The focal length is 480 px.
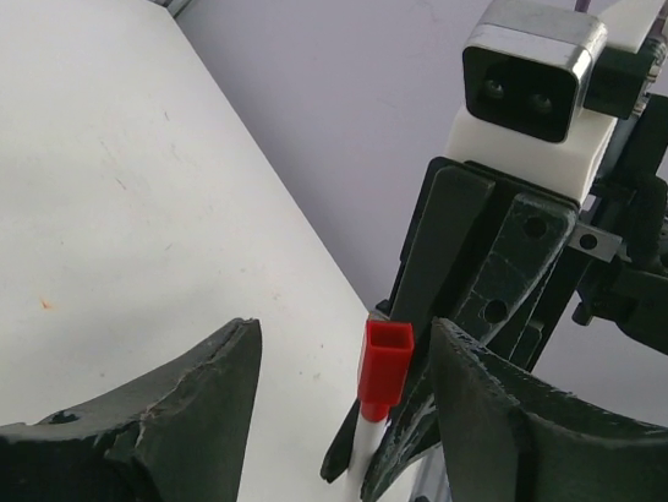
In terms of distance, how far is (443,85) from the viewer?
0.638 metres

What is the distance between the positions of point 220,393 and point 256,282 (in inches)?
15.76

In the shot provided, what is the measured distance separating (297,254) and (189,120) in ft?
0.673

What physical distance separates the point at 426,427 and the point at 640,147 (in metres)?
0.174

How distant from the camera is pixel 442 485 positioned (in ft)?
1.867

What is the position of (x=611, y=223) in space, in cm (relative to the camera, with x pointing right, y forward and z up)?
(14.5, 24.7, 1.4)

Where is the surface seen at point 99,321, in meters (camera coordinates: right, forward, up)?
(-0.160, 0.328, -0.048)

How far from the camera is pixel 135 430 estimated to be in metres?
0.065

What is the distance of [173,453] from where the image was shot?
0.254 feet

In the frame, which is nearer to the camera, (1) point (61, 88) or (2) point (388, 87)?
(1) point (61, 88)

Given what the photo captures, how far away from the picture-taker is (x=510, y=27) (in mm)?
160

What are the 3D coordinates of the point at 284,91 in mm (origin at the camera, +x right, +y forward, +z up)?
(-72, 715, 234)

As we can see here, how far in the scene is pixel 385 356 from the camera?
0.128 metres

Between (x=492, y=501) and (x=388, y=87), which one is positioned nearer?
(x=492, y=501)

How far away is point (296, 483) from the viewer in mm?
387

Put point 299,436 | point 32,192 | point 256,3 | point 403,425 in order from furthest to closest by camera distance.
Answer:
point 256,3
point 299,436
point 32,192
point 403,425

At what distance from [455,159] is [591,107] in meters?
0.051

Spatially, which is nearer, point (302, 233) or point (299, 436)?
point (299, 436)

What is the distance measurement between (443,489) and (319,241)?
35.7cm

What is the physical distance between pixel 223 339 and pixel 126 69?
509 mm

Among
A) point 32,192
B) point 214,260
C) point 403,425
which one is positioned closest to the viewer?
point 403,425

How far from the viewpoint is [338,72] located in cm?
68.4

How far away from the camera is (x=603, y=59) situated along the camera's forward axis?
0.155m
